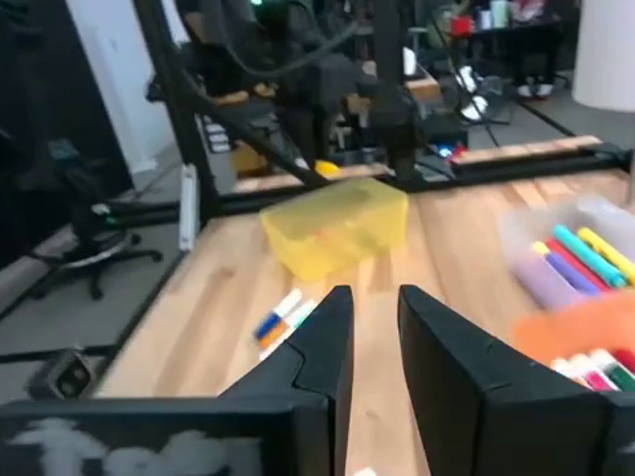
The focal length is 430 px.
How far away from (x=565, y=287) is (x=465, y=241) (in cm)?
21.8

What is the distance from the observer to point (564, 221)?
20.32 inches

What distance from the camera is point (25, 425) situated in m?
0.036

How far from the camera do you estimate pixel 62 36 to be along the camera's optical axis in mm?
3129

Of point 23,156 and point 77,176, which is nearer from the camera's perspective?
point 77,176

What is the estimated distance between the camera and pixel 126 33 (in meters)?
3.690

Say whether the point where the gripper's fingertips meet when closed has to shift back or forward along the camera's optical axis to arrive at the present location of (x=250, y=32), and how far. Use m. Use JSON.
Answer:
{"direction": "forward", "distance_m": 0.313}

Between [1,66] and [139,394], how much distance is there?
287.6 centimetres

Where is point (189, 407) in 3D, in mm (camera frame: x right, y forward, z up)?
(-10, 36, -14)

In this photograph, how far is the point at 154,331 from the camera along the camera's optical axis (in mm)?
528

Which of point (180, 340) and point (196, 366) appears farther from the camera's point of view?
point (180, 340)

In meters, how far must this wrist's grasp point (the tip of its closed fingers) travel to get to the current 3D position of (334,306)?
0.022

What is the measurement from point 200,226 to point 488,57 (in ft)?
13.971

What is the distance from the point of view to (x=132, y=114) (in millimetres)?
3695

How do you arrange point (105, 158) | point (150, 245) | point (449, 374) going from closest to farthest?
point (449, 374)
point (150, 245)
point (105, 158)

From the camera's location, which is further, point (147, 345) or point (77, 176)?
point (77, 176)

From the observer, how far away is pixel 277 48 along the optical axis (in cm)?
46.4

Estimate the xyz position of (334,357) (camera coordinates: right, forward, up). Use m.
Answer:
(0.003, 0.069, -0.019)

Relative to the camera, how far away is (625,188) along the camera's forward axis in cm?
56.4

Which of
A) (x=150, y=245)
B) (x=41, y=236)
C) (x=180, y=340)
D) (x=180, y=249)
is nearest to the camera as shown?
(x=180, y=340)

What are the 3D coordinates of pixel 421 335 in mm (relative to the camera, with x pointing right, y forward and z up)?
(21, 86, -20)

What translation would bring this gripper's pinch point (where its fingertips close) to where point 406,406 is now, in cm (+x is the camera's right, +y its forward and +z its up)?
(6.0, 25.8, -12.7)

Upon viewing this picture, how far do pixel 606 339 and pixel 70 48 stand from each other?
3.801 metres

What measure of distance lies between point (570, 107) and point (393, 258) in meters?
4.398

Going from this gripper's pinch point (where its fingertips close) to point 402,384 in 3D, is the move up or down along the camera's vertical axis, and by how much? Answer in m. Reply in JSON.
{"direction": "down", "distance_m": 0.116}

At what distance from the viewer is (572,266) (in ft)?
1.457

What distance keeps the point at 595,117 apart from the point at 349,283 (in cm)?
411.9
